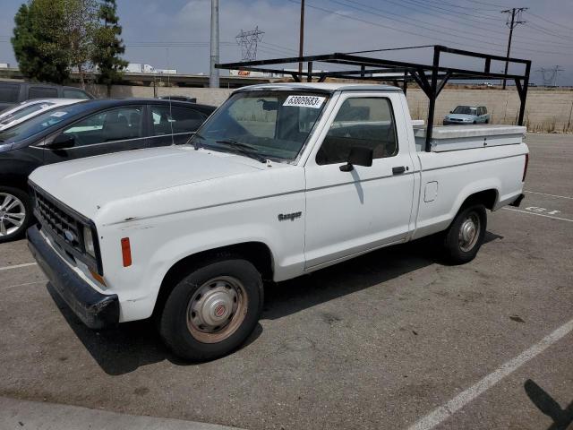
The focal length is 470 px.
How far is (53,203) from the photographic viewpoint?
326 cm

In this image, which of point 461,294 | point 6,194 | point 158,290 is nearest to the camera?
point 158,290

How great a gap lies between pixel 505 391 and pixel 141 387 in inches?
93.1

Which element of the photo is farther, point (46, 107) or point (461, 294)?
point (46, 107)

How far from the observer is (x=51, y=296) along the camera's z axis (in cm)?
429

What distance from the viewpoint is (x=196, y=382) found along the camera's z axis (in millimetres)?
3104

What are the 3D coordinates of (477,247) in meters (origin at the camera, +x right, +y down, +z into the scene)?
(2.27, 0.39, 5.62)

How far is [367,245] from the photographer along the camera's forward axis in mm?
4148

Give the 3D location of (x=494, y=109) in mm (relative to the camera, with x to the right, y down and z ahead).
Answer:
(17488, -8838, 39750)

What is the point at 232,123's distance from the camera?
430cm

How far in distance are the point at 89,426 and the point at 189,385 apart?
637 mm

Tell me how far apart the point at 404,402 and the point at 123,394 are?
69.5 inches

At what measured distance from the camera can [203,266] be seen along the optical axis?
3.12m

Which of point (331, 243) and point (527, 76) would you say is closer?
point (331, 243)

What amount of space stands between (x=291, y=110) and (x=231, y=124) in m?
0.65

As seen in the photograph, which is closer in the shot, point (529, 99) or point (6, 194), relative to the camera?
point (6, 194)

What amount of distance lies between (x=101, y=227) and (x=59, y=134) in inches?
147

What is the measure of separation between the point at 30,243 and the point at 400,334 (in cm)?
303

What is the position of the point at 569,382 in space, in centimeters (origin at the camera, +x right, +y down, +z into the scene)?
(193, 114, 322)

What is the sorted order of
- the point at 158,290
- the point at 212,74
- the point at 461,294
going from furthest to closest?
the point at 212,74
the point at 461,294
the point at 158,290

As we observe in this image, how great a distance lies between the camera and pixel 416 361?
11.2 ft

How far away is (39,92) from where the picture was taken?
458 inches

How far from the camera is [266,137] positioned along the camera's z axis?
3947mm
